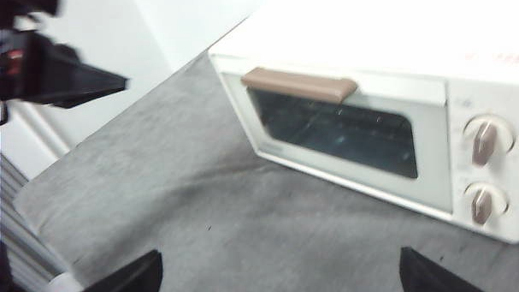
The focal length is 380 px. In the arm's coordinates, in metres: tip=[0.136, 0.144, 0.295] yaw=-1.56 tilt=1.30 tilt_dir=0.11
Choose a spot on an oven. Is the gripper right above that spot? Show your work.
Oven: at (402, 67)
Going straight down, the gripper lands: below the picture
Error right in the picture ~ 0.083 m
Error up in the picture ~ 0.221 m
Picture right, in the arm's axes = (cos(yaw), sin(yaw)) = (cos(-1.56), sin(-1.56)) = (0.011, -1.000)
Picture up, in the arm's axes = (-sin(yaw), cos(yaw)) = (1.000, 0.011)
Move = error right * picture right + error up * picture up = 0.083 * (0.011, -1.000) + 0.221 * (1.000, 0.011) = (0.222, -0.081) m
Goal = tip + move = (0.136, 0.144) + (0.222, -0.081) = (0.358, 0.063) m
Distance to move = sqrt(0.222**2 + (-0.081)**2) = 0.236 m
Lined up (within 0.02 m)? 0.236 >= 0.02, so no
